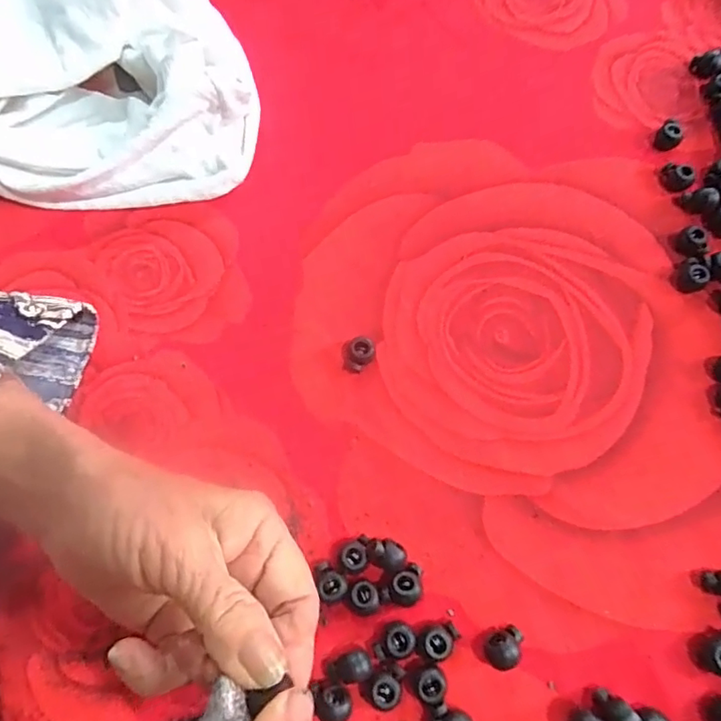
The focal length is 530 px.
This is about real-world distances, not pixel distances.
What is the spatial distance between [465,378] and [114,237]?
0.724 ft

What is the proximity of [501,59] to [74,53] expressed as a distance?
0.883 ft

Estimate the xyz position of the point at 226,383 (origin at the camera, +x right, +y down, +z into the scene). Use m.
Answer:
(-0.073, 0.013, 0.290)

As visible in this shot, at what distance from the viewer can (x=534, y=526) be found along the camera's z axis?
0.268 metres

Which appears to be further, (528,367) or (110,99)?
(110,99)

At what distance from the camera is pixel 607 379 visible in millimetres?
294

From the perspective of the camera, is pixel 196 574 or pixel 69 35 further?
pixel 69 35

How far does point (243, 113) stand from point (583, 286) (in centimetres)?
22.5

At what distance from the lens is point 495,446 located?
0.282 m

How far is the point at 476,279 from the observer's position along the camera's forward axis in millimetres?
313

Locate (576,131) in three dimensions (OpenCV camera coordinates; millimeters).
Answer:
(139, -147, 343)

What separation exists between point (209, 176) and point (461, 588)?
0.886ft

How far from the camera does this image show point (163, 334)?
0.297 meters

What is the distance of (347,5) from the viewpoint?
383mm

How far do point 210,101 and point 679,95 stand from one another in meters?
0.305

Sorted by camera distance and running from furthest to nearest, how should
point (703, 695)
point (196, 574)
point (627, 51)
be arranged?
point (627, 51)
point (703, 695)
point (196, 574)

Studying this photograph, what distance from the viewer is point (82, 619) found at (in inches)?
9.75

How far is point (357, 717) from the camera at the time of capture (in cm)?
23.4

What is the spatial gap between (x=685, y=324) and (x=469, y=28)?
9.67 inches

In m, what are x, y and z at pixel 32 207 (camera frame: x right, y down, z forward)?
(-0.195, -0.091, 0.318)

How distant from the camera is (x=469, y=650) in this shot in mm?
245

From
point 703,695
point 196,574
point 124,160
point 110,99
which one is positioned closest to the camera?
point 196,574
